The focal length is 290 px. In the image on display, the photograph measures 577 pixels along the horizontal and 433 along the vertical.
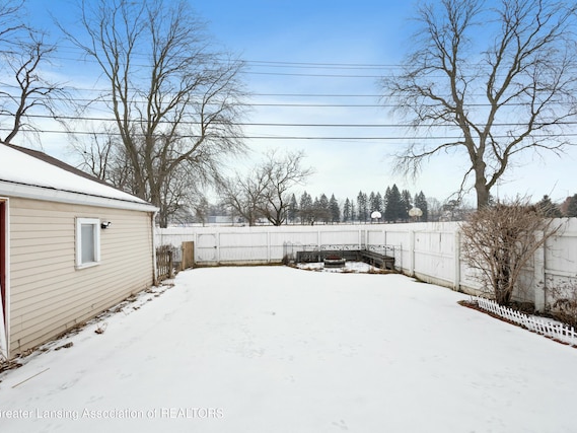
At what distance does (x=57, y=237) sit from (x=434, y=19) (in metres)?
15.2

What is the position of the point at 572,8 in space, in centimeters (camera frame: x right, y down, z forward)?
(938, -688, 988)

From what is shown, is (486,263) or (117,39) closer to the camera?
(486,263)

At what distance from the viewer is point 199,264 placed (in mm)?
13983

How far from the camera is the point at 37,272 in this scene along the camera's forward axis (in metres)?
4.45

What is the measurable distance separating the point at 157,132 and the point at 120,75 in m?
3.19

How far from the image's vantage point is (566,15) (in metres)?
10.2

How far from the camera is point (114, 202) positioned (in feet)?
21.7

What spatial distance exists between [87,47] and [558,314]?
19.7 metres

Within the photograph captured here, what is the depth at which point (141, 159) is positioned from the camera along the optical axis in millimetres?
16887

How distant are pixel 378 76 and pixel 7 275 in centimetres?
1268

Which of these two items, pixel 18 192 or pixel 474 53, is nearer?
pixel 18 192

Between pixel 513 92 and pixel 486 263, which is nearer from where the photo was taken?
pixel 486 263

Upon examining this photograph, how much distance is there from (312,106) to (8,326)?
1093 cm

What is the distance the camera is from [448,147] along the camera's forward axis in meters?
12.8

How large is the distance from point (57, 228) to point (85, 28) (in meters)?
14.2

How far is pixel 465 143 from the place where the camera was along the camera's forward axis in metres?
12.6

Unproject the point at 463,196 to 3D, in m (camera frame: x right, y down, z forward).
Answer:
(7.48, -0.87, 12.70)

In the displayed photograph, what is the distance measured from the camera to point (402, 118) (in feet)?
42.6

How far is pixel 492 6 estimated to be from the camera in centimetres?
1126

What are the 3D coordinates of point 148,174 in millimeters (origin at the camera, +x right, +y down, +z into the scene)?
(-7369, -2184, 15379)

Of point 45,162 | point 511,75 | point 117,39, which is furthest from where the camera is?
point 117,39

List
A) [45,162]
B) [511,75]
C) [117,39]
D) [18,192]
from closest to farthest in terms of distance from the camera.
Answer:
1. [18,192]
2. [45,162]
3. [511,75]
4. [117,39]
